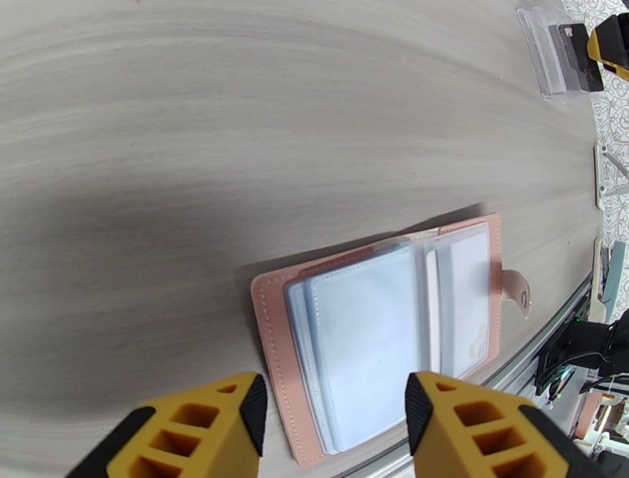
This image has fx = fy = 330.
Operator: depth of the surface at 256,321
Robot: It's roughly 124 mm from the lens.
Operator: How far from the camera would you say the surface at 239,462 is?
Robot: I'd say 63 mm.
Operator: Please tell me the depth of the surface at 133,433 as seen from the camera.
Robot: 50 mm, roughly.
